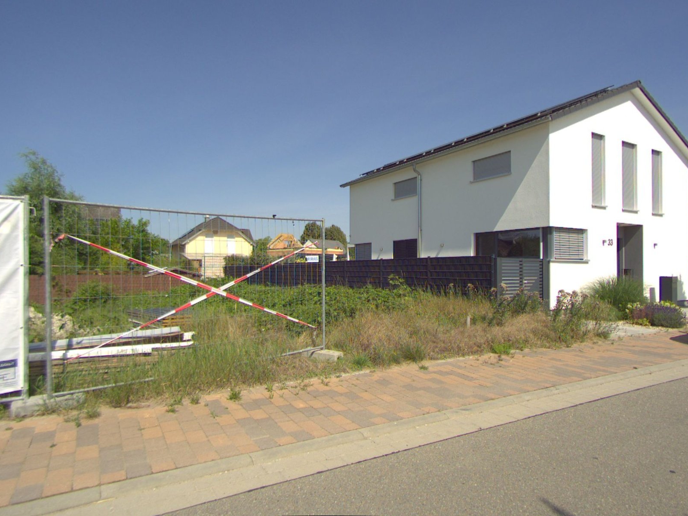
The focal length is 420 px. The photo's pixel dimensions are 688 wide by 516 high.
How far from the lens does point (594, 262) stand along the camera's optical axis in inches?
551

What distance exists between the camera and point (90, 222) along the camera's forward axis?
36161 millimetres

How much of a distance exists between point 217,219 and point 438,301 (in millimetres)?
47252

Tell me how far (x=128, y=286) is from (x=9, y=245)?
28.3 m

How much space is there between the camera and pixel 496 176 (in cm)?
1420

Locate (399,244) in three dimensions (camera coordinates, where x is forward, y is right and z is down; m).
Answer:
(18.60, 2.41, -0.58)

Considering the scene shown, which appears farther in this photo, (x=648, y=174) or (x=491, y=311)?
(x=648, y=174)

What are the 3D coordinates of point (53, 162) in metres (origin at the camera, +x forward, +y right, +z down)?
(29.85, -20.93, -6.60)

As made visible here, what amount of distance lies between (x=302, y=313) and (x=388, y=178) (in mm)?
9628

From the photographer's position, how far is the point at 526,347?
24.1ft

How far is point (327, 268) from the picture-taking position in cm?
1889

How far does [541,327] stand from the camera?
804cm

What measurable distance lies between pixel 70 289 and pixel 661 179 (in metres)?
30.1

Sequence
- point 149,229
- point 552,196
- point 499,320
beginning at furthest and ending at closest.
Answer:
point 149,229 > point 552,196 > point 499,320

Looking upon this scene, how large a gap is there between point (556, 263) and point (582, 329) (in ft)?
15.9

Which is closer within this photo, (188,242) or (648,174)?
(648,174)

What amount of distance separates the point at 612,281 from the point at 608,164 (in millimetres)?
4367

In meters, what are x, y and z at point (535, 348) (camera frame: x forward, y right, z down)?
(7.28, 3.25, 1.47)

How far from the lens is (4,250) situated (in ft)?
12.1

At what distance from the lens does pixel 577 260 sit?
13496 mm

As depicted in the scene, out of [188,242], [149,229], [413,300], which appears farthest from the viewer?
[188,242]

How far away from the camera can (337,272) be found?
18.2 m

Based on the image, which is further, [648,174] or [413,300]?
[648,174]
